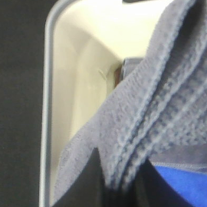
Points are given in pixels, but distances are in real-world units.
- Point (62, 76) to point (26, 185), how far?
- 24.6cm
- Point (120, 165) to point (87, 52), how far?
- 31.8cm
- Point (151, 11) to point (67, 121), how far?
- 17.3cm
- Please report the distance between the lens and point (87, 52).
- 39.4cm
